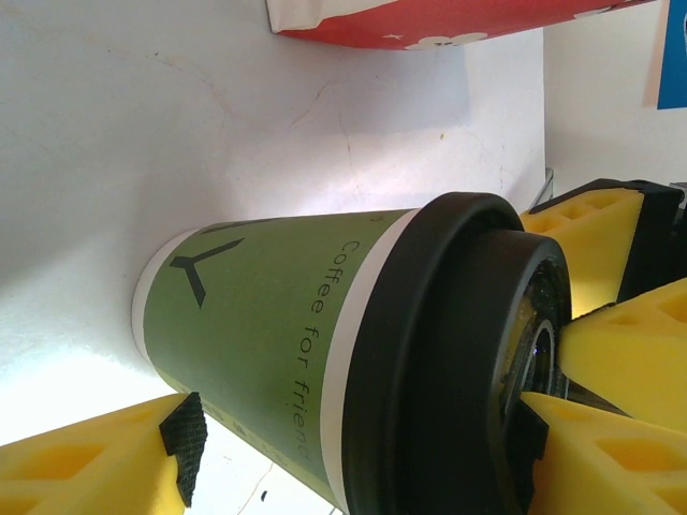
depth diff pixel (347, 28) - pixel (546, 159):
-18.3 inches
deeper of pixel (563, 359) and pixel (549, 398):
pixel (563, 359)
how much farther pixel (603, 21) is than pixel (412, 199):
9.1 inches
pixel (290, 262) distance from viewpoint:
3.8 inches
